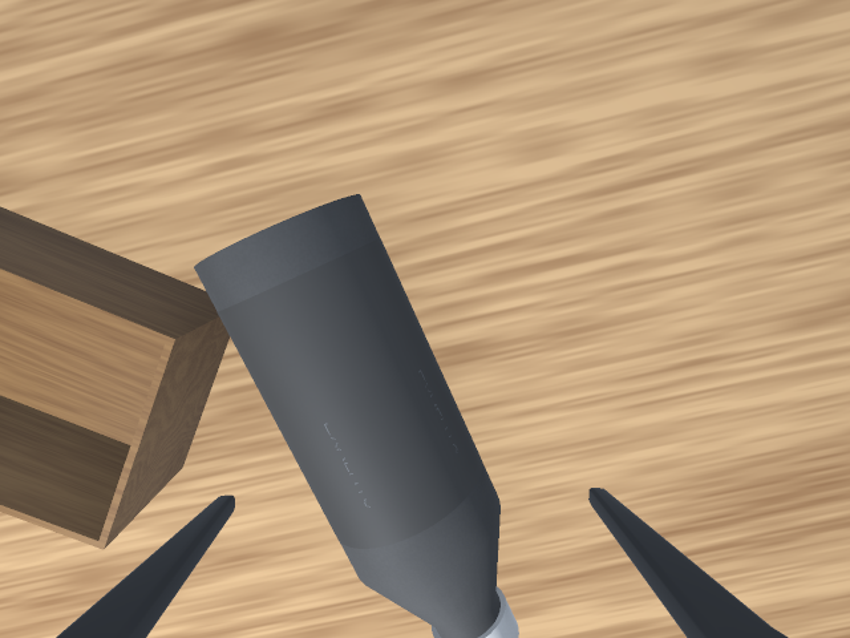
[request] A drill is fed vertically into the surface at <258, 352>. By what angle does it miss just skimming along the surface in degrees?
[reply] 57
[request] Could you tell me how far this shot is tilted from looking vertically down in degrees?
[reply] 12
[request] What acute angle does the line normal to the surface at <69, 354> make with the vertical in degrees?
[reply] 0
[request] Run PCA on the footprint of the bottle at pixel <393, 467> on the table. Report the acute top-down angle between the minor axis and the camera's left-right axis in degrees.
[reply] 27
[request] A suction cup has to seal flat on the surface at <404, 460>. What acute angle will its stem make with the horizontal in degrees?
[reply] 68
